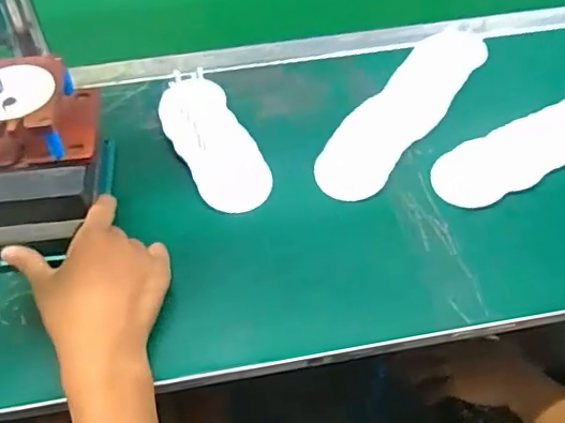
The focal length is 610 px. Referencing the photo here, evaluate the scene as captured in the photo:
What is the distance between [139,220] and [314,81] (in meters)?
0.24

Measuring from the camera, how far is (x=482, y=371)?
2.264ft

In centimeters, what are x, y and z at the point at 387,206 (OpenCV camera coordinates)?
(9.1, -0.5, 52.5)

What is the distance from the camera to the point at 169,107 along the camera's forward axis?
59.8cm

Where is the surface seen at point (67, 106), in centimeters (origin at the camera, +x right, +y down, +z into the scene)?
(-17.8, -8.7, 49.7)

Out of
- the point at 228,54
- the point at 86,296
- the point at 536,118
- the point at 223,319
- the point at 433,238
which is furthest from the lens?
the point at 228,54

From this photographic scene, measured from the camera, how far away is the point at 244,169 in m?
0.54

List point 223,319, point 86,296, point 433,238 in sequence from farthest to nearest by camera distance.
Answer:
point 433,238, point 223,319, point 86,296

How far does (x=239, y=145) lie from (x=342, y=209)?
0.11m

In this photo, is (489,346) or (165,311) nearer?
(165,311)

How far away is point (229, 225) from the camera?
0.52m

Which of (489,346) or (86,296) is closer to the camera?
(86,296)

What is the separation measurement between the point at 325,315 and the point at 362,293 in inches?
1.39

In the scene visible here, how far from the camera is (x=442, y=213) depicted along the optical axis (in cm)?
52.5

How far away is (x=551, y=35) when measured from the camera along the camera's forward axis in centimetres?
68.7

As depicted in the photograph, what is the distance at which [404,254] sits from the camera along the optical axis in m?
0.49

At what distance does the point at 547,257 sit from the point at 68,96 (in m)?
0.41

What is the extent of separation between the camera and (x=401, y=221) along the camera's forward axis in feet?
1.69

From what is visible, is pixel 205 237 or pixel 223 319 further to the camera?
pixel 205 237

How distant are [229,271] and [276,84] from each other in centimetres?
24.5

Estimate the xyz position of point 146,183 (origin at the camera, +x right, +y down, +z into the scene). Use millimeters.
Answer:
(-125, -26, 555)

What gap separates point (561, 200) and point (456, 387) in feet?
0.91

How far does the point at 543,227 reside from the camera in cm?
51.0
